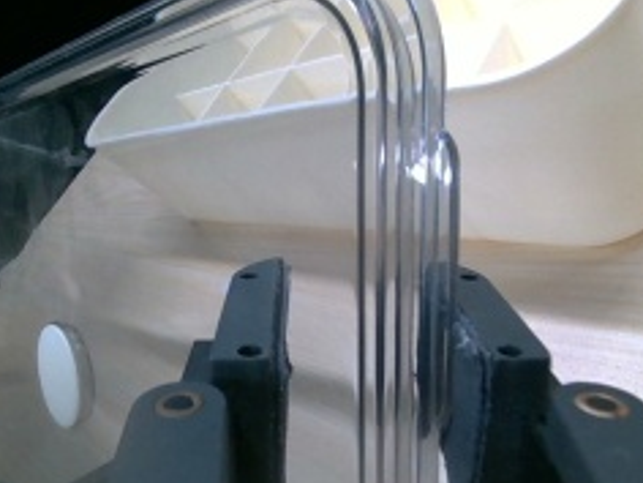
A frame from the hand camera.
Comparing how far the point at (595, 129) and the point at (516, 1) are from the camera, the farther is the point at (516, 1).
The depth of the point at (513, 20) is 20.2 centimetres.
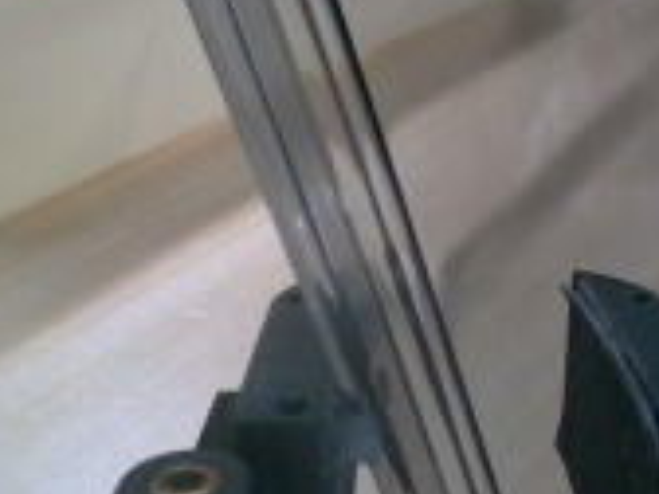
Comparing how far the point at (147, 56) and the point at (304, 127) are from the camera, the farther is the point at (147, 56).
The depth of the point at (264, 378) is 8.4 centimetres.
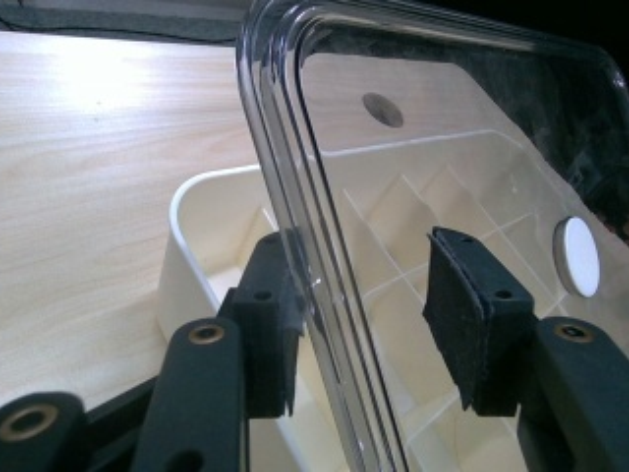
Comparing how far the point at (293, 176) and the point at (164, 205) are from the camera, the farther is the point at (164, 205).
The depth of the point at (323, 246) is 8.6 centimetres.
